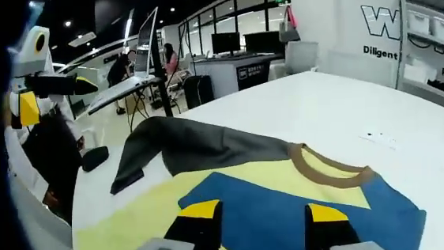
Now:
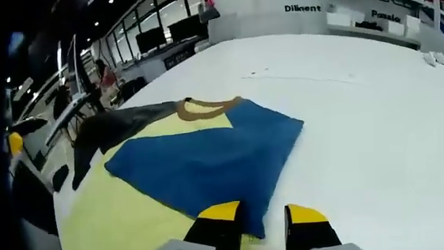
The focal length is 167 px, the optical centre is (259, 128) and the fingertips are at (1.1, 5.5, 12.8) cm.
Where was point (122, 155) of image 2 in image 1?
[205, 194]
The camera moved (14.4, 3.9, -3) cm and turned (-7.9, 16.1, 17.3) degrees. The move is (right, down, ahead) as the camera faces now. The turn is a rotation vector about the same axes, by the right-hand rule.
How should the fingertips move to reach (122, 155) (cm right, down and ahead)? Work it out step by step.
Same point in image 1: (205, 194)
Lens distortion: too large to triangulate
Depth by eye ≈ 21.9 cm
Right of the camera ≈ -24.0 cm
Down from the camera ≈ 4.8 cm
From the fingertips = (right, down, depth) - fingertips = (-24.0, 4.8, 21.9) - (1.1, 5.5, 12.8) = (-25.1, -0.7, 9.1) cm
Between the fingers? no
